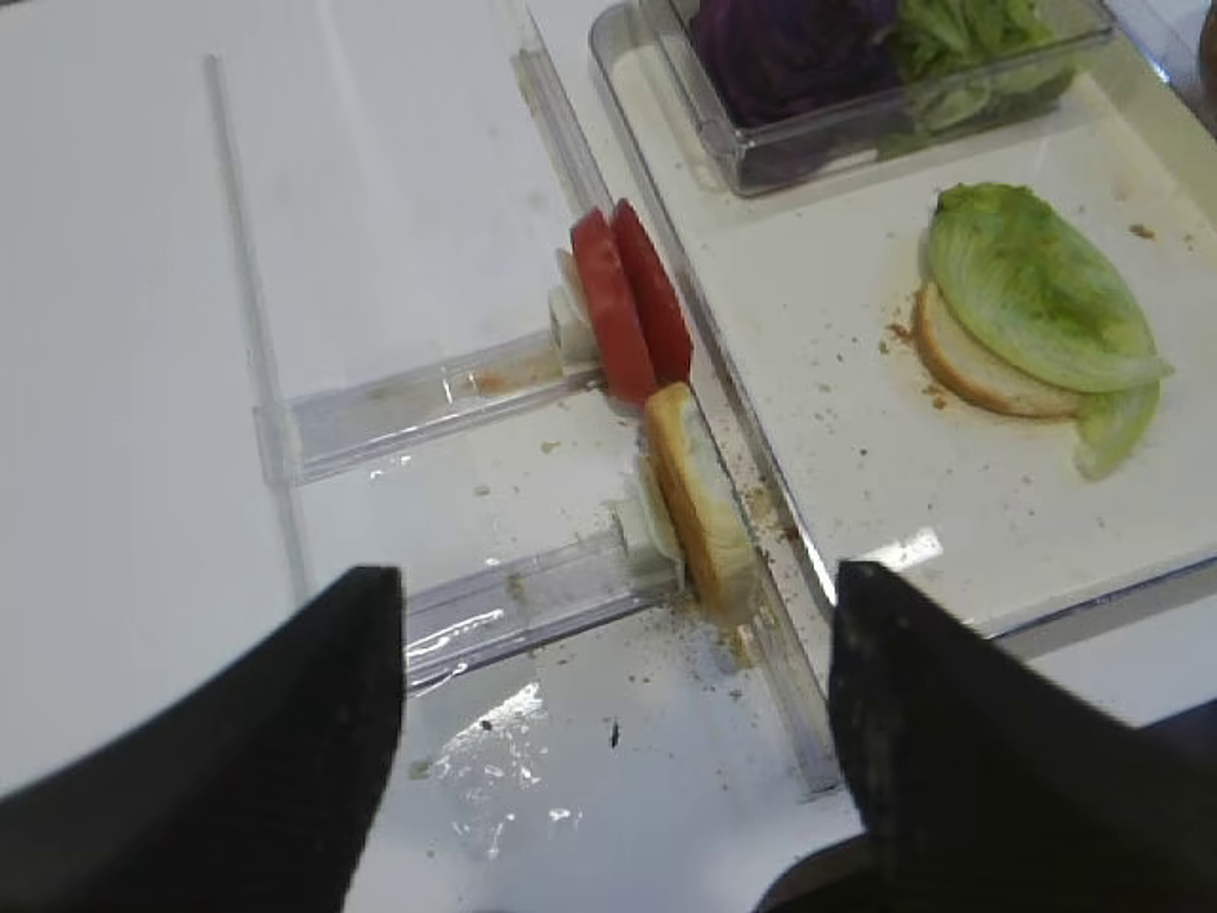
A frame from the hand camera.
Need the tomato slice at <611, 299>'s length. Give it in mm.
77 mm

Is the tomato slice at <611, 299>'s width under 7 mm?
No

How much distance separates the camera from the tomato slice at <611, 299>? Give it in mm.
356 mm

